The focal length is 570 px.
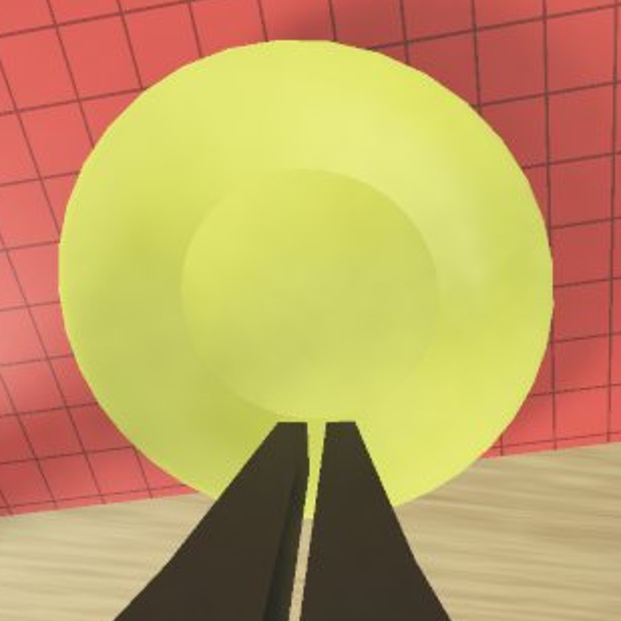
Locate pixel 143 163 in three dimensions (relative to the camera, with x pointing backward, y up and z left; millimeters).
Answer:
(-223, 53, 61)

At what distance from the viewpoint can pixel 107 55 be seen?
230mm

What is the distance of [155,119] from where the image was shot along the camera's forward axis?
215 mm

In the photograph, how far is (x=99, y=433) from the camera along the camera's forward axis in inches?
11.07

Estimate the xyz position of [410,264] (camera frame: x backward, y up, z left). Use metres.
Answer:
(-0.238, 0.018, -0.043)

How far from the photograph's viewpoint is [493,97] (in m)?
0.220

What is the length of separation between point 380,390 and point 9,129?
186mm

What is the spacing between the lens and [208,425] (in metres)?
0.261

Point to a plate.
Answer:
(306, 268)

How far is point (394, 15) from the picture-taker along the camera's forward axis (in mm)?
216

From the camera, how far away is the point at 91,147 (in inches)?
9.50

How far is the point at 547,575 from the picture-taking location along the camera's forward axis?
28.4 centimetres

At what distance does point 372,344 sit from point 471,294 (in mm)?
48
